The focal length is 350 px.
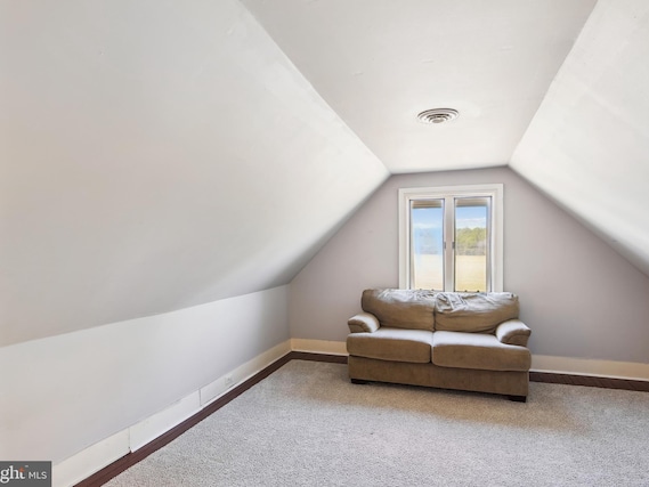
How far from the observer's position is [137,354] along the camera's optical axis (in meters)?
2.43

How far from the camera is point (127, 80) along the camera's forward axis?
112cm

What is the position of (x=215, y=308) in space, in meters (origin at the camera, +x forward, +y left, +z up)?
(3.19, 0.97, -0.58)

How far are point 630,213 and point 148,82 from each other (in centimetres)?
282

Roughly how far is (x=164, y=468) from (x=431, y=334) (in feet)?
8.01

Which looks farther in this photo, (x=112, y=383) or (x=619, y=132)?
(x=112, y=383)

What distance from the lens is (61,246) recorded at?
152 cm

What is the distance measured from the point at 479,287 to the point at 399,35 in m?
3.20

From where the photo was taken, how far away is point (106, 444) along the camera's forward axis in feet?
7.23

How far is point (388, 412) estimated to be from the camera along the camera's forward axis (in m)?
2.81

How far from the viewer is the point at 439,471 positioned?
6.76 feet

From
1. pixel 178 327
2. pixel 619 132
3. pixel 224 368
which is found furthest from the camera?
pixel 224 368

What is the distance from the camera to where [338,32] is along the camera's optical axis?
134 cm

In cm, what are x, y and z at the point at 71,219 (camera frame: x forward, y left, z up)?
(143, 99, 9)

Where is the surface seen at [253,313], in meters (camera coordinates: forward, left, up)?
(3.77, 0.74, -0.74)

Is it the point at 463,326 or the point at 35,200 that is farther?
the point at 463,326

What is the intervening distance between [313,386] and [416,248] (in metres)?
1.93

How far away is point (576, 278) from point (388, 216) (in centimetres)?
202

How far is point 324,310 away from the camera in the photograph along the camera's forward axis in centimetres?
437

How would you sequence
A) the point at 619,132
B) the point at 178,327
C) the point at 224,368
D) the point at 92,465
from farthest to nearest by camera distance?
the point at 224,368
the point at 178,327
the point at 92,465
the point at 619,132

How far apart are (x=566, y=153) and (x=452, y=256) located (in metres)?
1.91

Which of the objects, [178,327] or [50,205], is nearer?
[50,205]

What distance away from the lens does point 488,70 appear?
1604 mm
